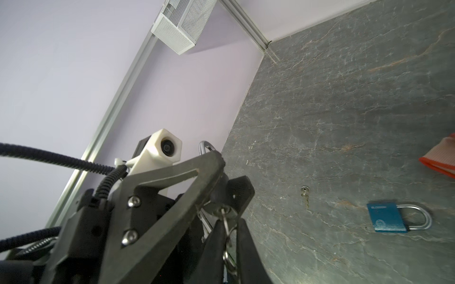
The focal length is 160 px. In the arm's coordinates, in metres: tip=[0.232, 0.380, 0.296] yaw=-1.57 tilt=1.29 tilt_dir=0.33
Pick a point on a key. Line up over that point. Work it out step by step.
Key: pixel (223, 214)
Where the gripper would land: (228, 227)
Offset right in the image: about -0.007 m
Offset up in the image: about 0.008 m
Image right, in the arm's axes = (cos(yaw), sin(yaw)) = (cos(-1.57), sin(-1.57)) = (0.001, -1.000)
Image up, in the arm's axes = (-sin(yaw), cos(yaw)) = (1.000, 0.001)
Move = offset right * image right + offset up * image up = -0.007 * (0.001, -1.000) + 0.008 * (1.000, 0.001) = (0.008, 0.007) m
Target = tip + move = (0.232, 0.380) + (0.008, 0.007) = (0.240, 0.387) m
Length of the move = sqrt(0.008^2 + 0.007^2) = 0.011 m
Already lined up (within 0.02 m)? 0.011 < 0.02, so yes
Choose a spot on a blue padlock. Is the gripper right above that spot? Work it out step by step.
Blue padlock: pixel (386, 220)
Where the gripper would land: (228, 227)
Offset right in the image: about 0.041 m
Offset up in the image: about 0.033 m
Image right, in the arm's axes = (cos(yaw), sin(yaw)) = (cos(-1.57), sin(-1.57)) = (0.001, -1.000)
Image up, in the arm's axes = (-sin(yaw), cos(yaw)) = (1.000, 0.001)
Move = offset right * image right + offset up * image up = 0.041 * (0.001, -1.000) + 0.033 * (1.000, 0.001) = (0.033, -0.041) m
Target = tip + move = (0.232, 0.380) + (0.033, -0.041) = (0.265, 0.339) m
Length of the move = sqrt(0.033^2 + (-0.041)^2) = 0.053 m
Lined up (within 0.02 m)? 0.053 >= 0.02, so no
